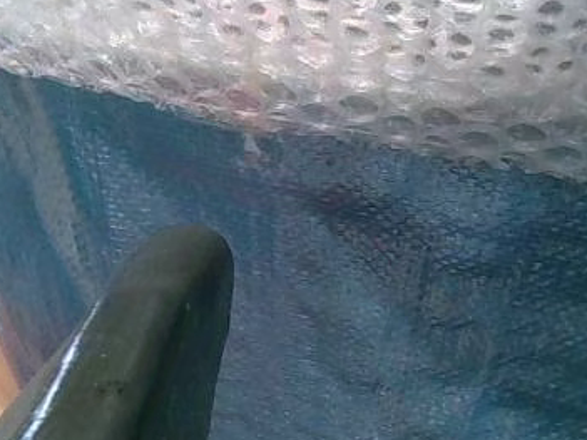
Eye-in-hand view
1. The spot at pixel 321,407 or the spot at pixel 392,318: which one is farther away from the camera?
The spot at pixel 321,407
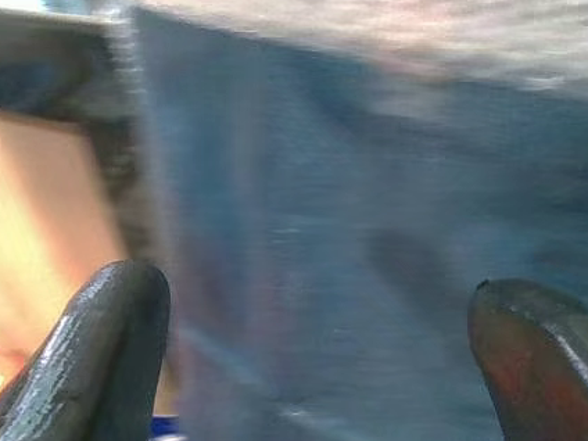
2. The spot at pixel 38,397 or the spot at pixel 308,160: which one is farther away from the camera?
The spot at pixel 308,160
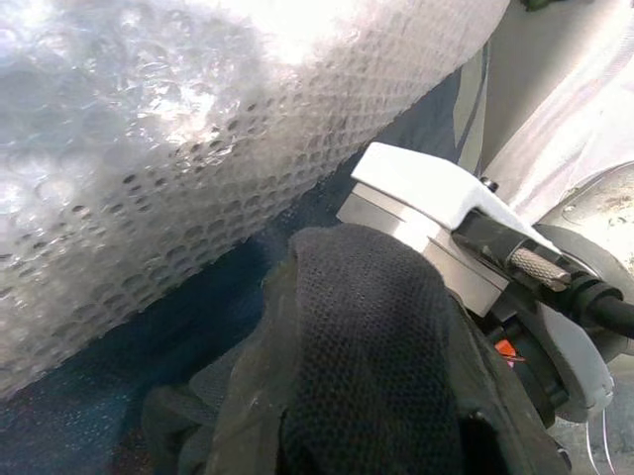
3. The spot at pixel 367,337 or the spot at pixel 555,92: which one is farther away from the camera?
The spot at pixel 555,92
